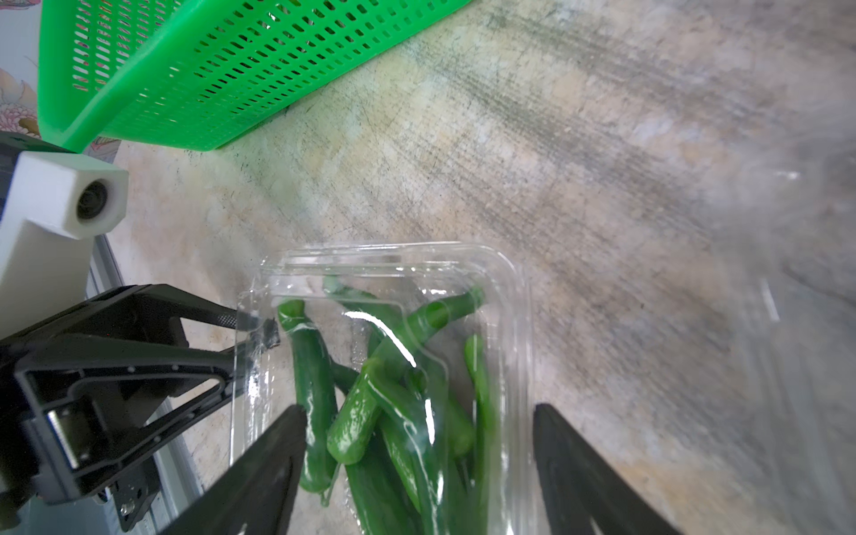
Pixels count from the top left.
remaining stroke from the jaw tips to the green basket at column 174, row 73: 12.6 centimeters
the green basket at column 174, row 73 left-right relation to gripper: left
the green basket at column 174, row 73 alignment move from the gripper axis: 13.6 centimeters left, then 9.8 centimeters up
